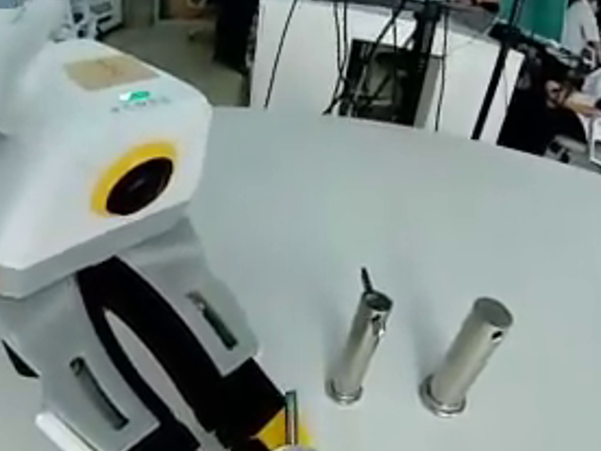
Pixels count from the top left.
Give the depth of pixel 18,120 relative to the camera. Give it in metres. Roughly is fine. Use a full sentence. In camera coordinates, pixel 18,120 has a depth of 0.10 metres.
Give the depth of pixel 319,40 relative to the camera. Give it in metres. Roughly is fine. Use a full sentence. In camera coordinates, pixel 319,40 has a depth of 1.91 metres.
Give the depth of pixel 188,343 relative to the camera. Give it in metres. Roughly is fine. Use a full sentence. In camera coordinates, pixel 188,343 has a depth of 0.16 metres.
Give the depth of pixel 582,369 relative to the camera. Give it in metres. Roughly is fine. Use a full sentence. In camera coordinates, pixel 582,369 has a depth of 0.26 metres.
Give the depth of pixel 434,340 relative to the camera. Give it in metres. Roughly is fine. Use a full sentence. In camera coordinates, pixel 434,340 has a depth of 0.26 metres.
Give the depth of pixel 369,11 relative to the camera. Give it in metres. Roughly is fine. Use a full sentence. In camera coordinates, pixel 369,11 has a depth of 1.83 metres.
